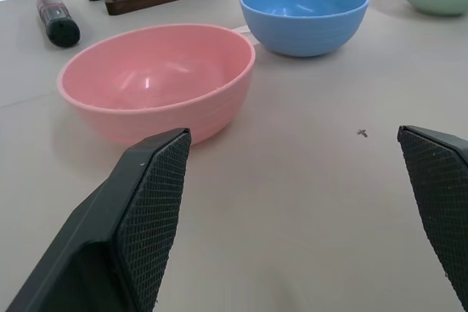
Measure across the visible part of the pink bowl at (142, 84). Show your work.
Actual size ≈ 13.0 cm
Endpoints: (58, 85), (250, 83)
Size in pixels = √((250 - 58)² + (85 - 83)²) = 192 px
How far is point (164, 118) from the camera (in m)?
0.206
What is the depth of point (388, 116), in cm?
27.4
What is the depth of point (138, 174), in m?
0.069
